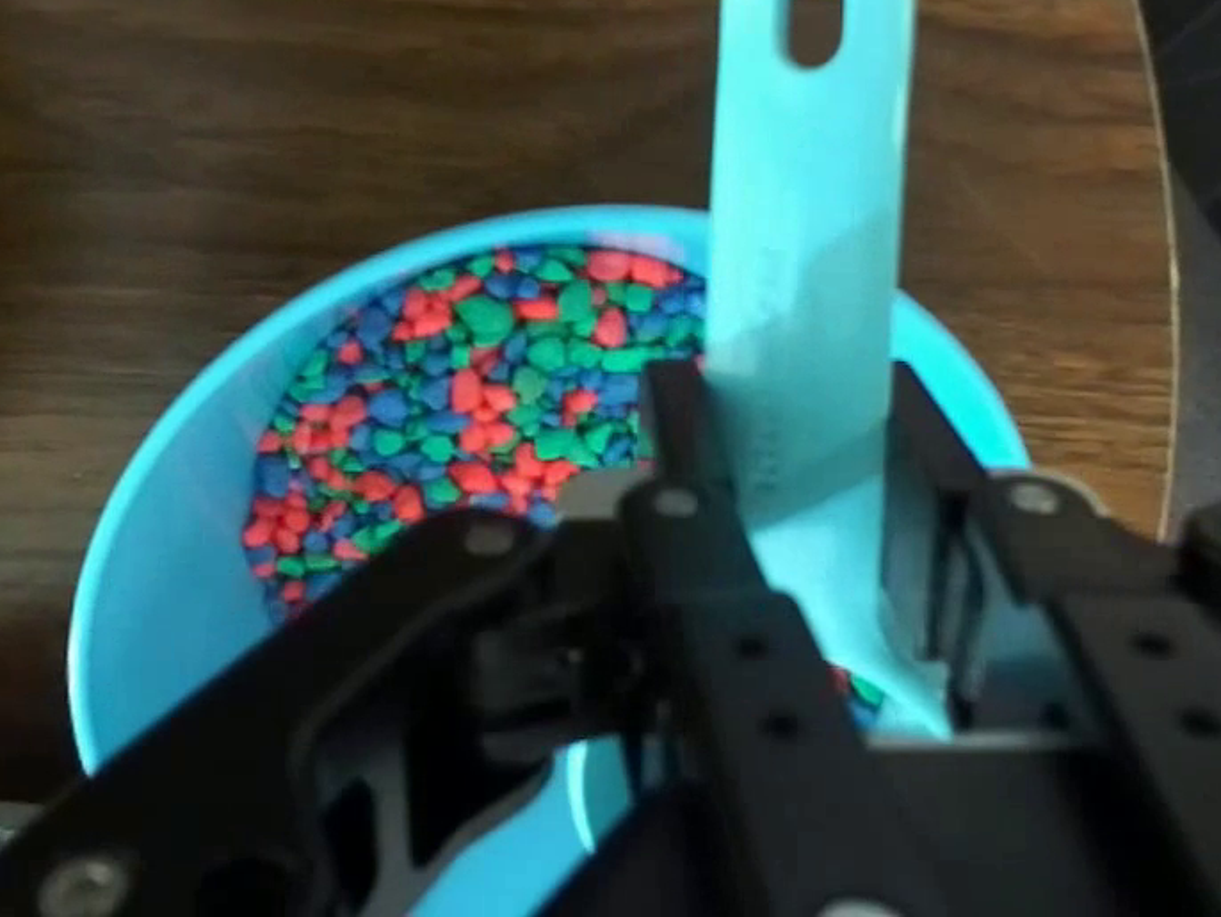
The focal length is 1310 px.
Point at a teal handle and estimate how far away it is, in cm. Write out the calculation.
Position in the image: (805, 198)
Edges: (710, 217), (899, 228)
Size in the image = √((899 - 710)² + (228 - 217)²) = 189 px
Real size ≈ 2.2 cm
Depth = focal length × real size / size in the image = 1310 × 2.2 / 189 = 15.2 cm
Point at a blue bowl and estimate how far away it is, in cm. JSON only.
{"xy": [173, 620], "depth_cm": 24.4}
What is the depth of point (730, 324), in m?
0.155
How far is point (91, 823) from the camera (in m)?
0.087
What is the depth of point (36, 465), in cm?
27.2
